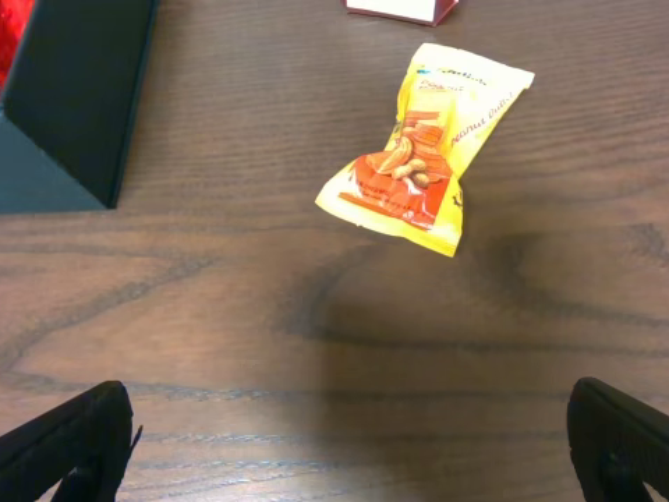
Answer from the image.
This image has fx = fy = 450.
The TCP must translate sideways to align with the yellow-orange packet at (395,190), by 0.02 meters right.
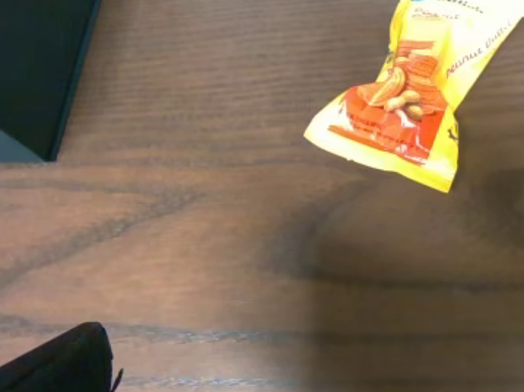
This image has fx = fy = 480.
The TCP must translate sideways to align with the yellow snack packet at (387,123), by 0.02 meters right.
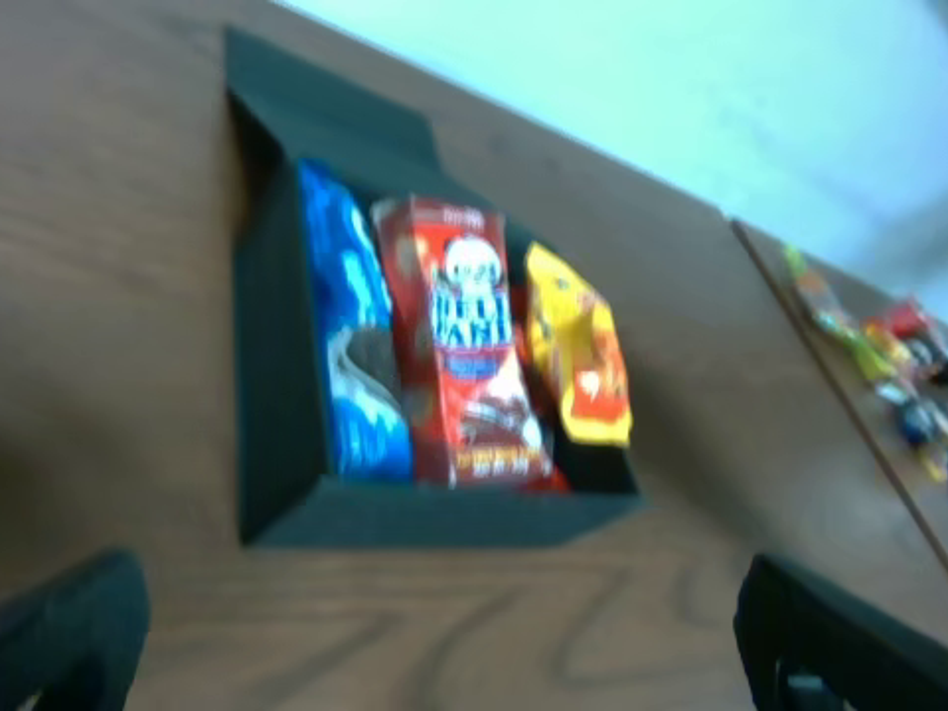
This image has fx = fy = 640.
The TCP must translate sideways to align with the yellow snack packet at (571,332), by 0.08 meters right.
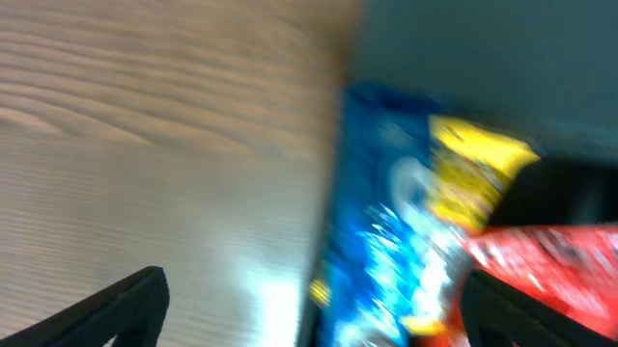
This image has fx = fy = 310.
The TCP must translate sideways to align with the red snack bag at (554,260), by 0.14 meters right.
